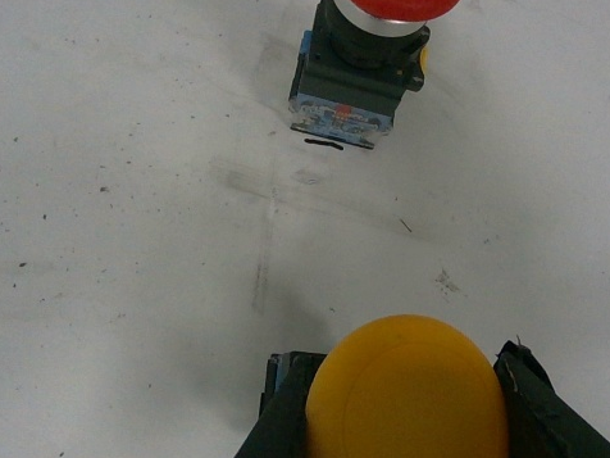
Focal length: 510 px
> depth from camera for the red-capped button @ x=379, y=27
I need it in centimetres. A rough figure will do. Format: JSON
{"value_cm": 14}
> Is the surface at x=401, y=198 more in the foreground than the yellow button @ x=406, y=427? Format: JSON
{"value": false}
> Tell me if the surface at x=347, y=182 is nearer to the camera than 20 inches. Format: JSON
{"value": true}
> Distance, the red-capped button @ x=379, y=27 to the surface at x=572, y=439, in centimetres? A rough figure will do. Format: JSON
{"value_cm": 11}
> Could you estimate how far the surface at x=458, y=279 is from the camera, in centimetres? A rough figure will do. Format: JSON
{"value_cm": 18}
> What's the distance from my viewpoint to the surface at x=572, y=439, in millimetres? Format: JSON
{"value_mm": 69}
